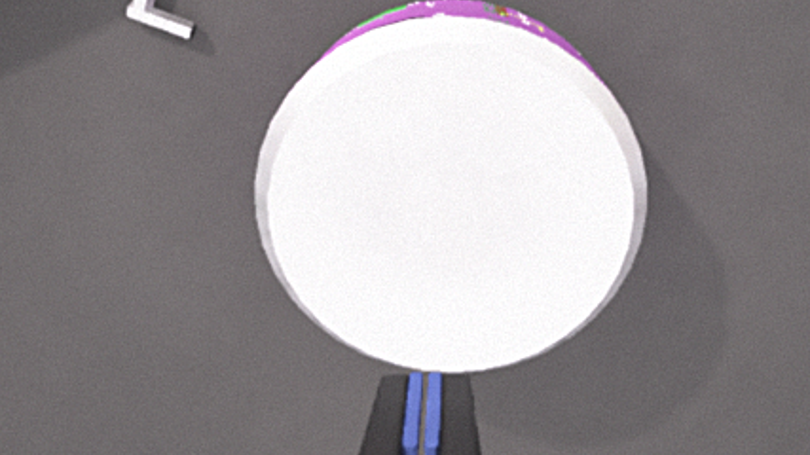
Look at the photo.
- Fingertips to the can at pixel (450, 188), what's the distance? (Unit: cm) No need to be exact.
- Roughly 4 cm.
